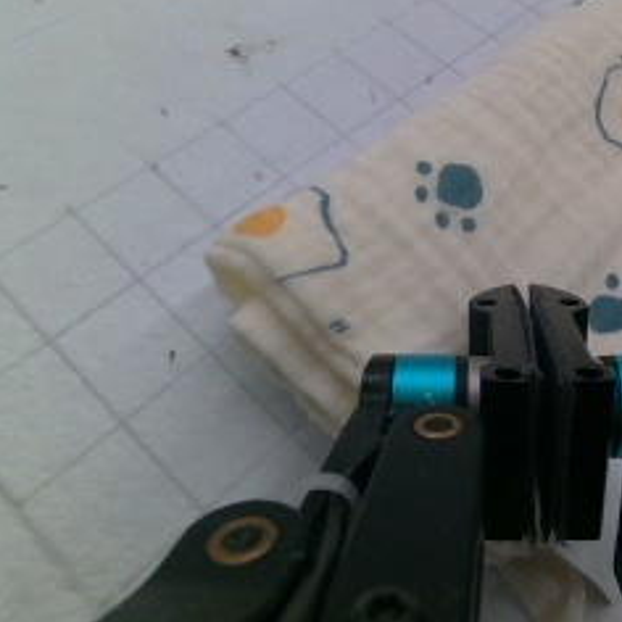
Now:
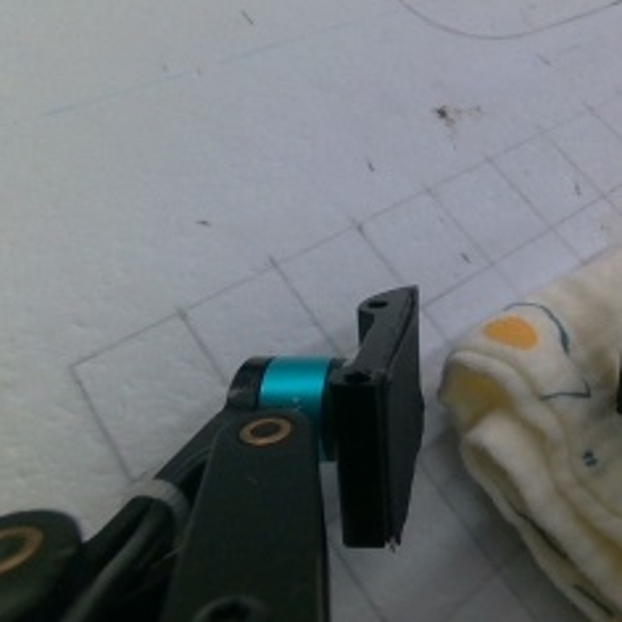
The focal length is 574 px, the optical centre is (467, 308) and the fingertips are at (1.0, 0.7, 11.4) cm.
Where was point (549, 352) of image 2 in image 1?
[295, 231]
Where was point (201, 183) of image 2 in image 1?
out of view
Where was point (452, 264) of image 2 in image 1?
[245, 184]
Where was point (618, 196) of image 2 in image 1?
[413, 96]
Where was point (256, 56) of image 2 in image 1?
[47, 31]
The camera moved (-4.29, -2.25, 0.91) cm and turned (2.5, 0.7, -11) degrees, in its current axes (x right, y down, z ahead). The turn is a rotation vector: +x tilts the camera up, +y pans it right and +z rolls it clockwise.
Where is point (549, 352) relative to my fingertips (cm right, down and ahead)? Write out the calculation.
In image 1: (295, 231)
Lens distortion: small
With the camera's turn undone = (295, 231) rotated by (-2.5, -0.7, 11) degrees = (304, 224)
Disparity in x = 304 - 549 = -245 px
Pixels from centre = 304 - 467 = -163 px
Depth = (focal length × move right - pixels from centre × move ahead) / disparity = (574 × (-4.29) - (-163) × 0.91) / (-245) = (-2462.46 - (-148.33)) / (-245) = -2314.13 / (-245) = 9.4 cm
Right of the camera = (x - centre x) × depth / focal length = (549 - 467) × 9.4 / 574 = 1.3 cm
Down from the camera = (y - centre y) × depth / focal length = (352 - 308) × 9.4 / 574 = 0.7 cm
From the fingertips = (right, down, depth) - fingertips = (1.3, 0.7, 9.4) - (1.0, 0.7, 11.4) = (0.3, 0.0, -2.0) cm
Between the fingers? yes
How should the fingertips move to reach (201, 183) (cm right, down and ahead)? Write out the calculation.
In image 1: out of view, so can't triangulate
Depth ≈ 12.2 cm
Right of the camera = (x - centre x) × depth / focal length = (201 - 467) × 12.2 / 574 = -5.7 cm
Down from the camera = (y - centre y) × depth / focal length = (183 - 308) × 12.2 / 574 = -2.7 cm
From the fingertips = (right, down, depth) - fingertips = (-5.7, -2.7, 12.2) - (1.0, 0.7, 11.4) = (-6.7, -3.4, 0.8) cm
Between the fingers? no
